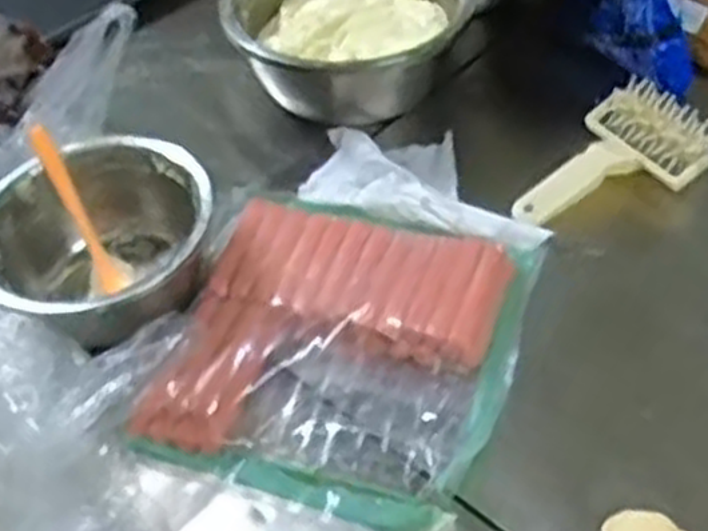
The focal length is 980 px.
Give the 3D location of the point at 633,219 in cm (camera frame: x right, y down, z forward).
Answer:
(25.3, -4.2, 87.8)

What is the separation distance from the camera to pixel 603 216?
0.870 meters

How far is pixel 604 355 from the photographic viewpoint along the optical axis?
0.779 m

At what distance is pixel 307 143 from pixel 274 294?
236 mm

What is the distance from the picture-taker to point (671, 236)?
858 mm

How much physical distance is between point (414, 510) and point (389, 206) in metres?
0.291

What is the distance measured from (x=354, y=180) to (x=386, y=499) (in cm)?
31.7

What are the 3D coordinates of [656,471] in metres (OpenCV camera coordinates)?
(0.212, 0.145, 0.682)

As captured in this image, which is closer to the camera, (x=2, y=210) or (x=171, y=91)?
(x=2, y=210)

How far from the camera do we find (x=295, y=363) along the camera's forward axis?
2.517 ft

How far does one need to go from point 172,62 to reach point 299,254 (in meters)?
0.362

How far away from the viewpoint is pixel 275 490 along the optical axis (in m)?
0.706

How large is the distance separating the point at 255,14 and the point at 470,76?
27.3cm

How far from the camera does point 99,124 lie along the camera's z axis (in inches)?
37.58

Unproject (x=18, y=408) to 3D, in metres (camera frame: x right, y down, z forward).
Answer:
(-0.221, 0.095, 0.648)

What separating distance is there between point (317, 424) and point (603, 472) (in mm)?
207

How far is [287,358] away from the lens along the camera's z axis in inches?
29.64

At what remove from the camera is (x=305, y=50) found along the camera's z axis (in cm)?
96.1

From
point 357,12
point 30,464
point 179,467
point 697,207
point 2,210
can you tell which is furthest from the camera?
point 357,12

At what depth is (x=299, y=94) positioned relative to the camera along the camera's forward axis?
962 millimetres

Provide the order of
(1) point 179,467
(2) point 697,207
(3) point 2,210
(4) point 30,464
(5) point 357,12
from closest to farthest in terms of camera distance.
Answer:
1. (4) point 30,464
2. (1) point 179,467
3. (3) point 2,210
4. (2) point 697,207
5. (5) point 357,12

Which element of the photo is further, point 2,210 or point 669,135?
point 669,135

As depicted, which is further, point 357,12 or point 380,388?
point 357,12
